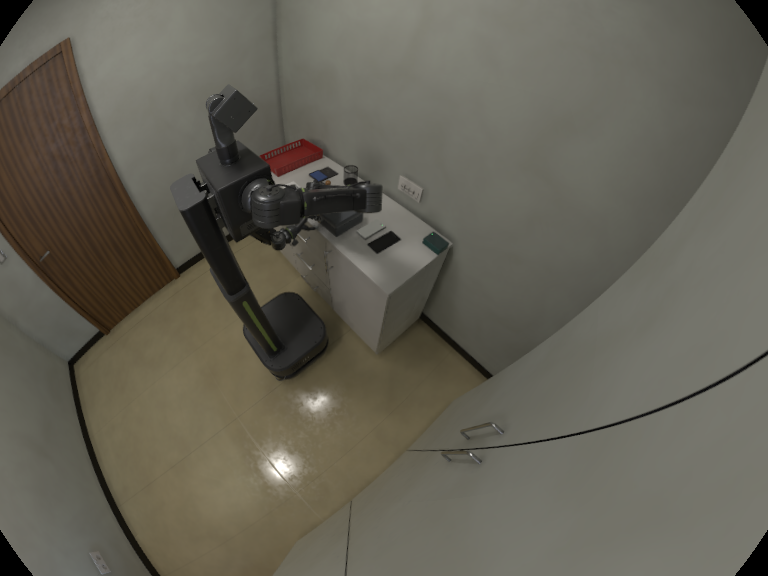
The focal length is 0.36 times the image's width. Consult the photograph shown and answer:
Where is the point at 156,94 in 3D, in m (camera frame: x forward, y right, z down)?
(0.925, -1.356, -1.154)

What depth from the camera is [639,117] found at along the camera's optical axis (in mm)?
410

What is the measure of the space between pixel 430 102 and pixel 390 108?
0.234m

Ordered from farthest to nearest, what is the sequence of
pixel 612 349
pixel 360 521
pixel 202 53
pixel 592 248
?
pixel 202 53 > pixel 592 248 > pixel 360 521 > pixel 612 349

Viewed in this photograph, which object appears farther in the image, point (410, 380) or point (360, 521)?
point (410, 380)

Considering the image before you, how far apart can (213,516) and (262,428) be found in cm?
73.0

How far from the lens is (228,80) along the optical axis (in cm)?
122.4

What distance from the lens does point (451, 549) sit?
0.250 m

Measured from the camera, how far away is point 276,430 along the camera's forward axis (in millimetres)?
1421

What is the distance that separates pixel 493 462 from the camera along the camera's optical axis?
0.417 m

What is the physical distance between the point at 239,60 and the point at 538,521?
2.281 m

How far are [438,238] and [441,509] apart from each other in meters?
1.085

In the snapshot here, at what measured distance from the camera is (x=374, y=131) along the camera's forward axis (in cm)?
122.9

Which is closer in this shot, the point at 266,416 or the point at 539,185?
the point at 539,185

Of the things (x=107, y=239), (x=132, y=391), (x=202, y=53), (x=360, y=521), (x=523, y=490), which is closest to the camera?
(x=523, y=490)

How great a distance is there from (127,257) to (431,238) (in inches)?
84.96

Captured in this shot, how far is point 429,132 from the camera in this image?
3.329 ft

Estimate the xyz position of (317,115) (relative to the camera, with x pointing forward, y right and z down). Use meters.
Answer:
(1.457, -0.420, -1.090)

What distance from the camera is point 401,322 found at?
163.7 centimetres

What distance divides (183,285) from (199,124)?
1.306 meters

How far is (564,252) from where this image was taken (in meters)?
0.873

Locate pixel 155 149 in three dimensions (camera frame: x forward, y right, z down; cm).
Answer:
(116.5, -147.5, -89.4)

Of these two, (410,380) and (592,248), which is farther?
(410,380)
